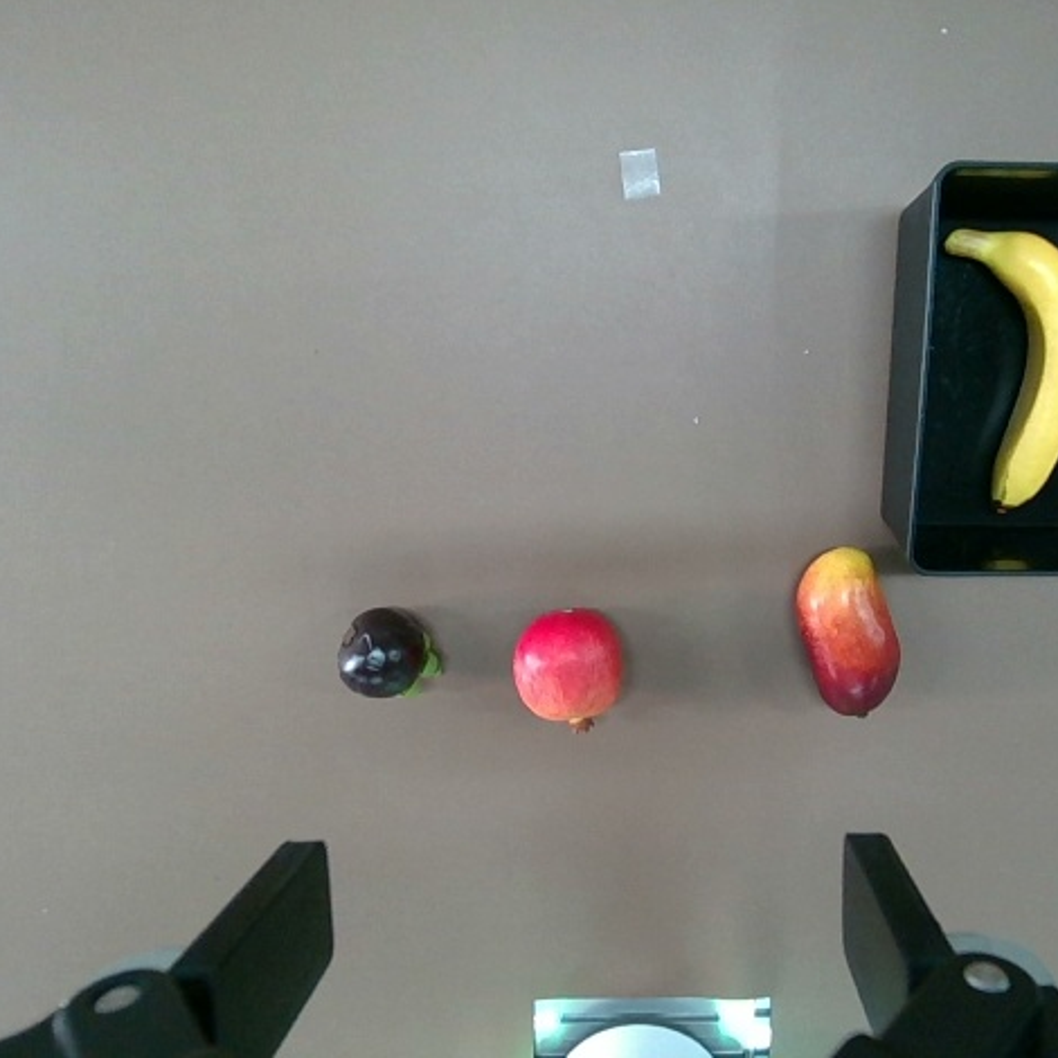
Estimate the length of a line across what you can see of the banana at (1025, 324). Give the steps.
True size ~ 15.7 cm
Edge pixels: (1008, 232), (1053, 466)
Size in the image = sqrt((1053 - 1008)**2 + (466 - 232)**2) = 238 px
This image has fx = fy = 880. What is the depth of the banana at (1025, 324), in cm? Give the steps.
Depth = focal length * true size / size in the image = 880 * 15.7 / 238 = 58.1 cm
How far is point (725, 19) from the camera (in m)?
0.557
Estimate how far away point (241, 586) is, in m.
0.636
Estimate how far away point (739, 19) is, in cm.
55.7
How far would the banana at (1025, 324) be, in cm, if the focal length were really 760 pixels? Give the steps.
Depth = focal length * true size / size in the image = 760 * 15.7 / 238 = 50.1 cm
